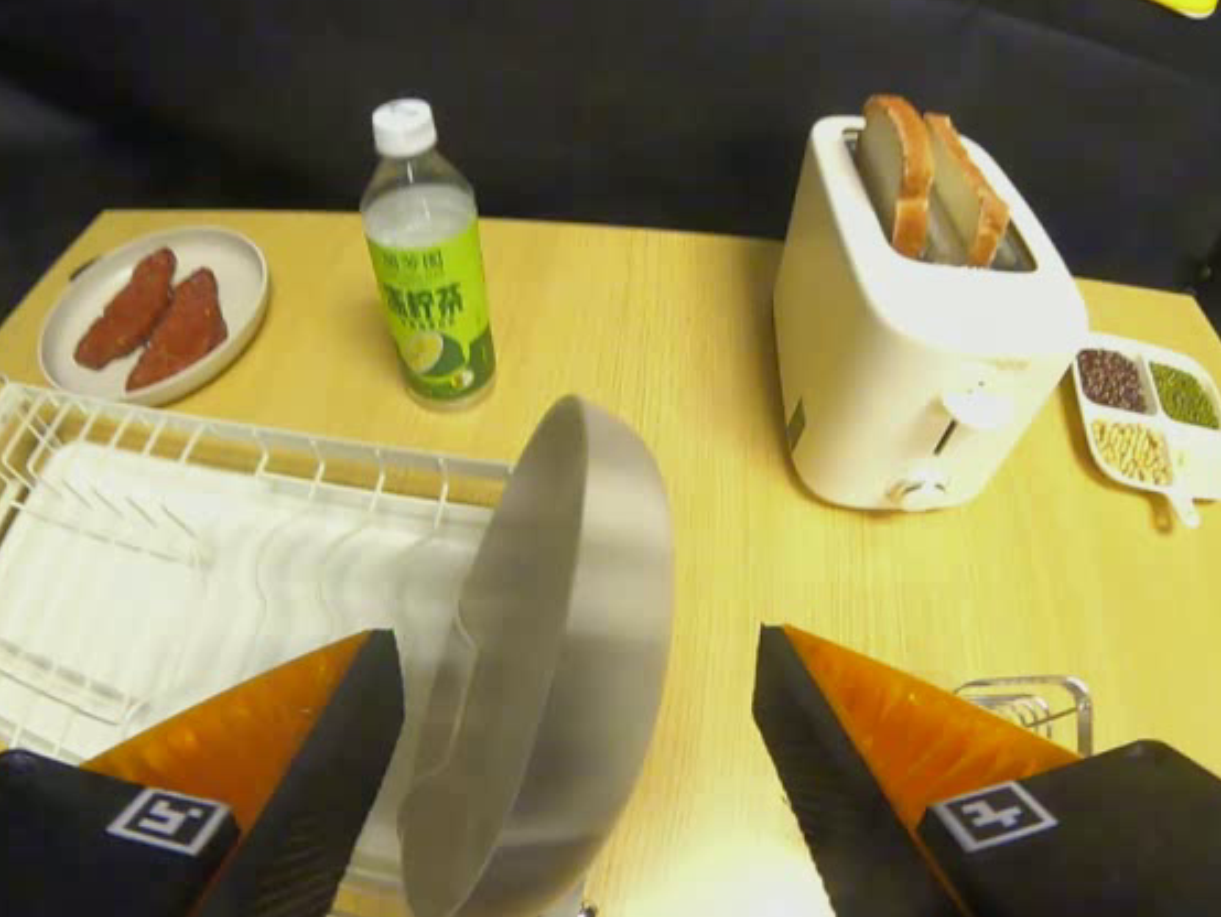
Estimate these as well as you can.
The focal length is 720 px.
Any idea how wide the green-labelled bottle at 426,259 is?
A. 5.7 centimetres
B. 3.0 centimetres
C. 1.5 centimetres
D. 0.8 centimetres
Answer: A. 5.7 centimetres
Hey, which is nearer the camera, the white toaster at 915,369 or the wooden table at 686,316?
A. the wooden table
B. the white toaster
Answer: B. the white toaster
